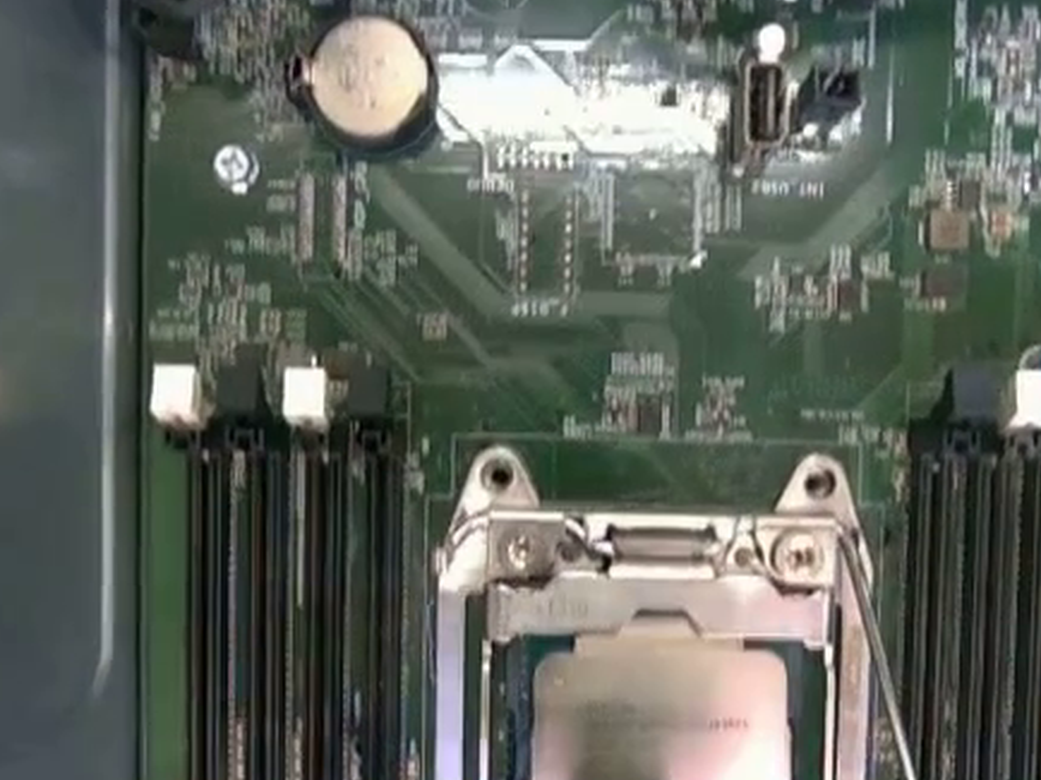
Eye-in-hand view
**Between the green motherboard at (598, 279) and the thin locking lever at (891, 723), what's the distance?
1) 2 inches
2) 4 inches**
2

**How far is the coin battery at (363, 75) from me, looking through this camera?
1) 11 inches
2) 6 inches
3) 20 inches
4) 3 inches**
2

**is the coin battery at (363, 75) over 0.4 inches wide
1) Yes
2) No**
1

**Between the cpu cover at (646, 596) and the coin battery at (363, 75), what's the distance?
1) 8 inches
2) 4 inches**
2

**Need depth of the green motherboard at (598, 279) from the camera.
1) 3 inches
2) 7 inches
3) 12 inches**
2

